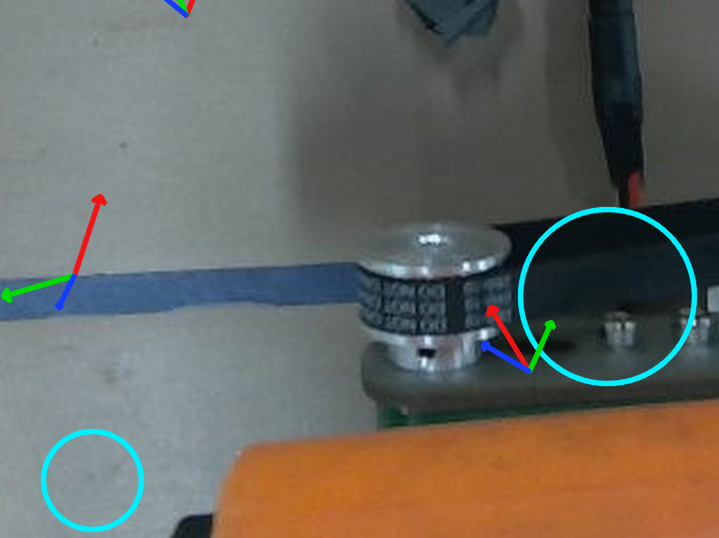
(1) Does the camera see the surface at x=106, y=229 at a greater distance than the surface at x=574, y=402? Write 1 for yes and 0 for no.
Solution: 1
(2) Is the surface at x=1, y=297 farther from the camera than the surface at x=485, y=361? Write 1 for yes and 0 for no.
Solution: 1
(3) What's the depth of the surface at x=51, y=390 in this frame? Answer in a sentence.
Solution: The estimated depth of the surface at x=51, y=390 from the camera is 10.5 inches.
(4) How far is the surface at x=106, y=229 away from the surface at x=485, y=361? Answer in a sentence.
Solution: distance from the surface at x=106, y=229 to the surface at x=485, y=361 is roughly 4.1 inches
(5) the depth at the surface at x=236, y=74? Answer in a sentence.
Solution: Measured from the camera, the surface at x=236, y=74 is 9.5 inches away.
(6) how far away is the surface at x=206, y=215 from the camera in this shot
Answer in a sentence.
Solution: The surface at x=206, y=215 appears at a camera distance of 9.9 inches.
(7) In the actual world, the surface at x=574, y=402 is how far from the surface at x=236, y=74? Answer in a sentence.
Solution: In the real scene, the surface at x=574, y=402 and the surface at x=236, y=74 are separated by 4.3 inches, point to point.
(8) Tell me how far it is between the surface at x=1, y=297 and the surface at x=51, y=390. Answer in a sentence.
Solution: The straight-line distance between the surface at x=1, y=297 and the surface at x=51, y=390 is 1.0 inches.
